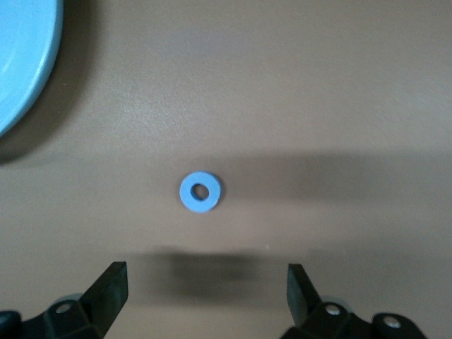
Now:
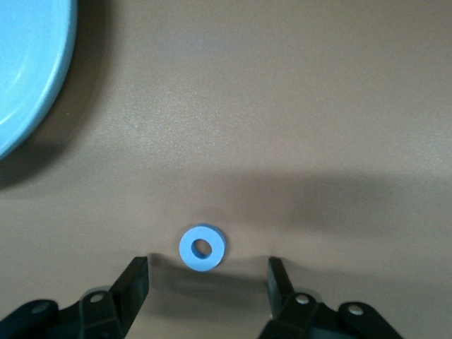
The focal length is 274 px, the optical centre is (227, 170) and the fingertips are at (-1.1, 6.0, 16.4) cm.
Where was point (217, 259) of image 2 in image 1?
[215, 200]
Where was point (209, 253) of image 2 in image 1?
[207, 195]
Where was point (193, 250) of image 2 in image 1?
[192, 194]
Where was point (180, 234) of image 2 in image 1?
[179, 182]
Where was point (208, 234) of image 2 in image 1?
[205, 179]
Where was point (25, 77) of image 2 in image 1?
[13, 68]
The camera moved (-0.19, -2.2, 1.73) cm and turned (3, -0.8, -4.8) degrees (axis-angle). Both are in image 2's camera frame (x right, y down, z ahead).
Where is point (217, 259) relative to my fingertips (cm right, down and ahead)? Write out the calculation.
In image 1: (215, 200)
Lens distortion: small
Without the rotation = (215, 200) rotated by (-3, 0.8, 4.8) degrees = (216, 214)
Disparity in y = 214 - 259 = -45 px
Pixels from centre = 214 - 170 = 44 px
Depth = (focal length * move down - pixels from centre * move ahead) / disparity = (274 * (-2.2) - 44 * 1.73) / (-45) = (-602.8 - 76.12) / (-45) = -678.92 / (-45) = 15.1 cm
Right of the camera = (x - centre x) * depth / focal length = (217 - 227) * 15.1 / 274 = -0.6 cm
Down from the camera = (y - centre y) * depth / focal length = (259 - 170) * 15.1 / 274 = 4.9 cm
Offset = (right, down, depth) - fingertips = (-0.6, 4.9, 15.1) - (-1.1, 6.0, 16.4) = (0.5, -1.1, -1.3) cm
Between the fingers? maybe
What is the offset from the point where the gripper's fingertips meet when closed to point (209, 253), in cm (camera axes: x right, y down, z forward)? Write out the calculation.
In image 1: (207, 195)
Lens distortion: small
Without the rotation = (207, 195) rotated by (-3, 0.8, 4.8) degrees = (208, 208)
Disparity in y = 208 - 253 = -45 px
Pixels from centre = 208 - 170 = 38 px
Depth = (focal length * move down - pixels from centre * move ahead) / disparity = (274 * (-2.2) - 38 * 1.73) / (-45) = (-602.8 - 65.74) / (-45) = -668.54 / (-45) = 14.9 cm
Right of the camera = (x - centre x) * depth / focal length = (209 - 227) * 14.9 / 274 = -1.0 cm
Down from the camera = (y - centre y) * depth / focal length = (253 - 170) * 14.9 / 274 = 4.5 cm
Offset = (right, down, depth) - fingertips = (-1.0, 4.5, 14.9) - (-1.1, 6.0, 16.4) = (0.1, -1.5, -1.5) cm
Between the fingers? maybe
